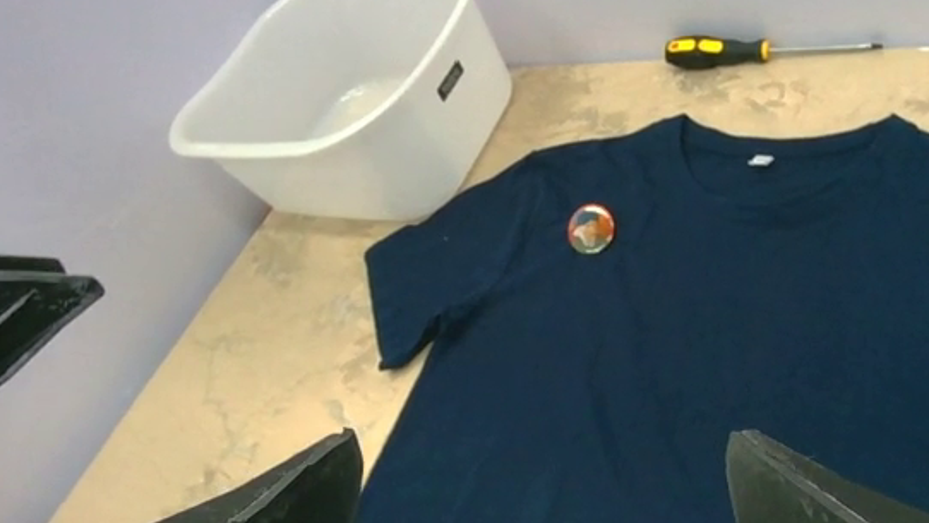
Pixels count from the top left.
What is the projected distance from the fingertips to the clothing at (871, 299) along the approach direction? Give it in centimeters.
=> 27.4 cm.
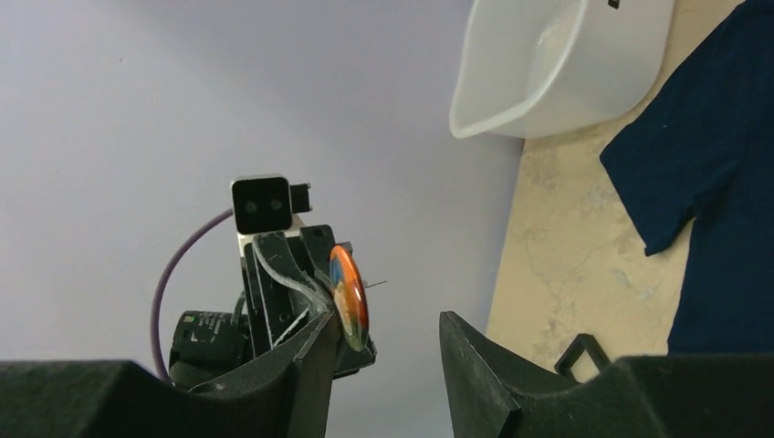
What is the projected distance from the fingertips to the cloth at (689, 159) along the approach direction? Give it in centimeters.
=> 26.1 cm.
